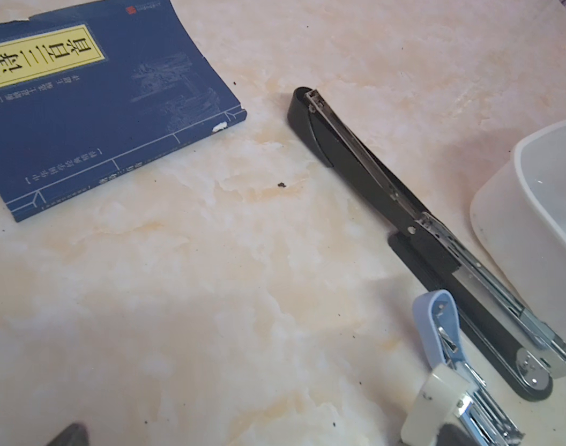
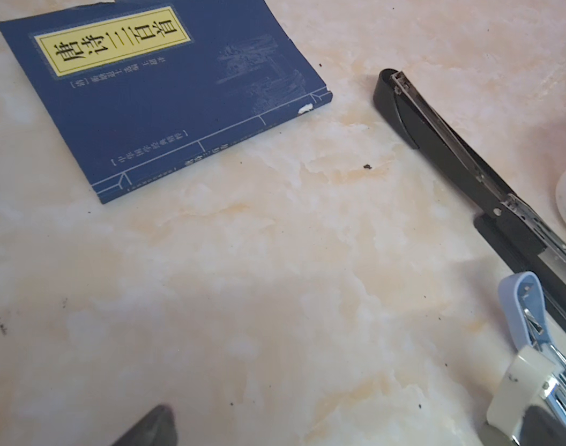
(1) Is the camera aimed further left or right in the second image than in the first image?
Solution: Left
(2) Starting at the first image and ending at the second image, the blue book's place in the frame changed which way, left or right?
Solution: Right
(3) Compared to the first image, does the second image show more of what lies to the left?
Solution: Yes
